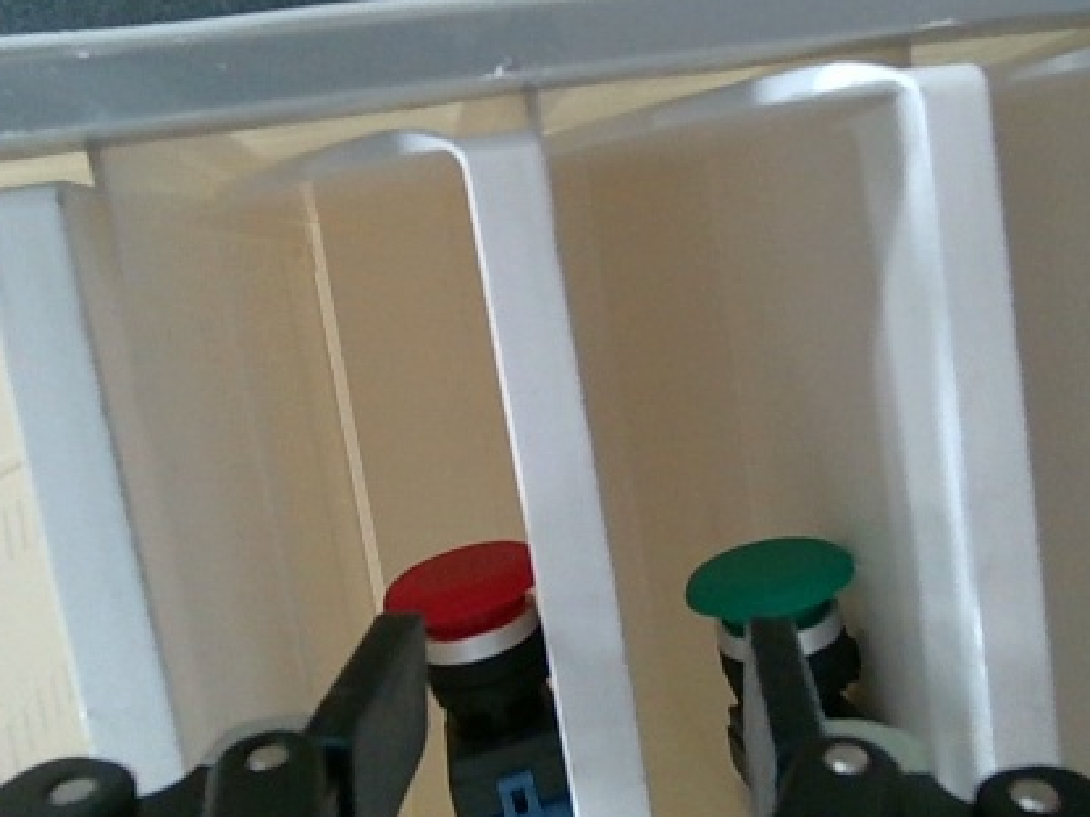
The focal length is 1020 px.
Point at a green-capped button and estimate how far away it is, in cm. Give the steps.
Position in the image: (770, 584)
Opposite edges: (685, 591), (853, 576)
Apparent span = √((853 − 685)² + (591 − 576)²) = 169 px
Physical span ≈ 3.9 cm
Depth = focal length × physical span ÷ apparent span = 1020 × 3.9 ÷ 169 = 23.5 cm
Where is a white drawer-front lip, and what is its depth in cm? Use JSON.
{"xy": [558, 466], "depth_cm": 15.7}
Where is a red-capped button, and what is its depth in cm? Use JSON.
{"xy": [466, 602], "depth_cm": 21.5}
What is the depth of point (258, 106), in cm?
13.8
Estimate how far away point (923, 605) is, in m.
0.186
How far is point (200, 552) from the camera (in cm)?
17.5
